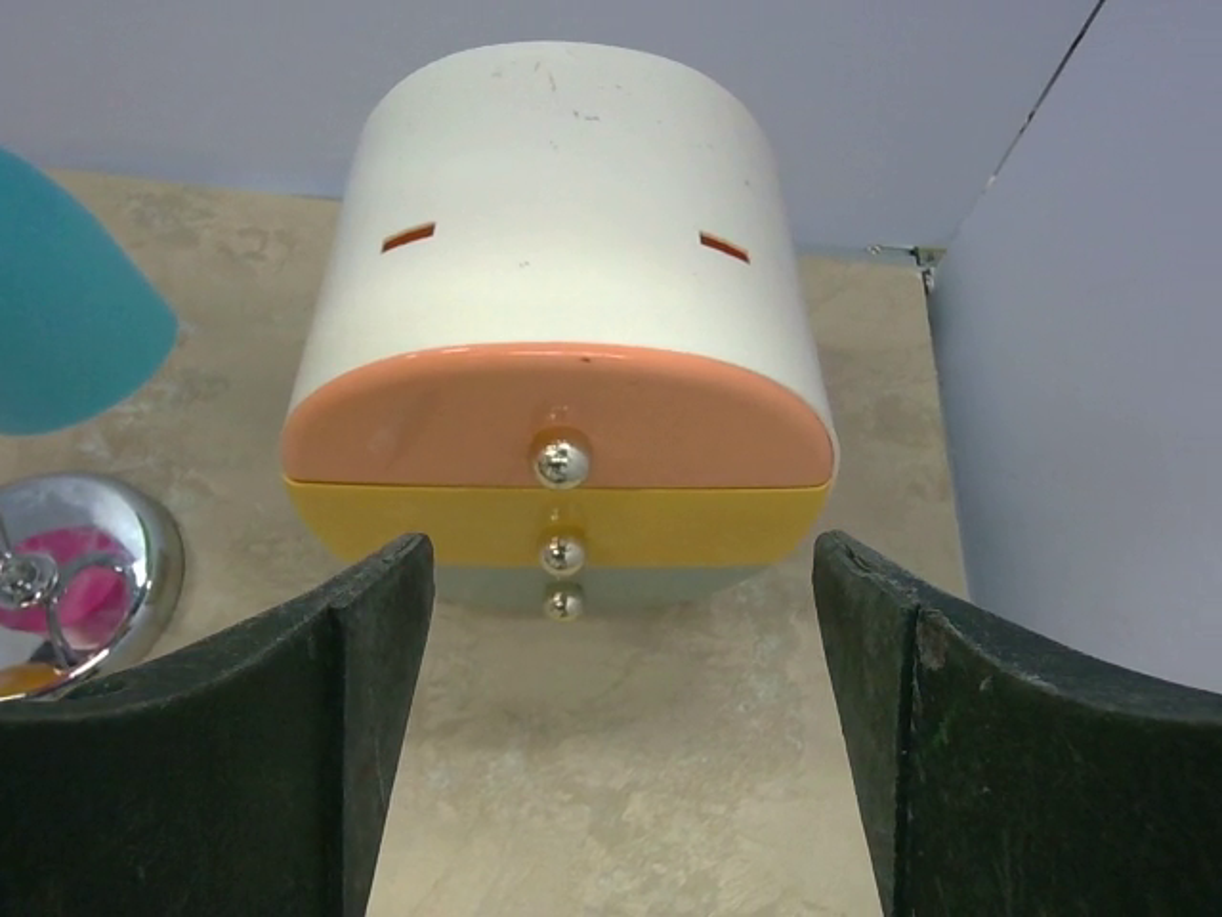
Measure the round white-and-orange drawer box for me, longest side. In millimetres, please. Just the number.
278
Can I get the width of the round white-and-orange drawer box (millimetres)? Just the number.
195
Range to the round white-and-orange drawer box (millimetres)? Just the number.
237
